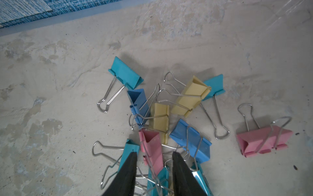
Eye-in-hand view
Q: What's the z-distance of the pink clip near (151, 147) from the camera? Answer in millimeters. Roughly is fine. Tell me briefly.
A: Roughly 123 mm.
Q: Quick one: depth of the spot at (225, 38)? Answer in millimeters. Roughly is fine. Tell me briefly.
A: Roughly 175 mm.
Q: Can you tell if the spot at (174, 153) is closer to the camera than the spot at (229, 114)? True or false?
A: True
Q: Estimate depth: the spot at (251, 13). Answer in millimeters. Roughly is fine. Tell me briefly.
A: About 177 mm.
Q: How far does the camera sit from the spot at (107, 50)? Answer in millimeters. Roughly is fine. Tell me briefly.
A: Depth: 194 mm.
Q: At what distance from the camera does the spot at (281, 44) appear? Answer in millimeters. Roughly is fine. Tell me briefly.
A: Somewhere near 164 mm.
Q: Estimate, in the real 3D scene, the distance from the spot at (174, 153) to the pink clip near (151, 147). Answer in millimeters. Roughly is fine. Answer in a sentence.
A: I get 38 mm.
Q: For this image, is the spot at (43, 87) less than 100 mm away from the camera? True or false?
A: False
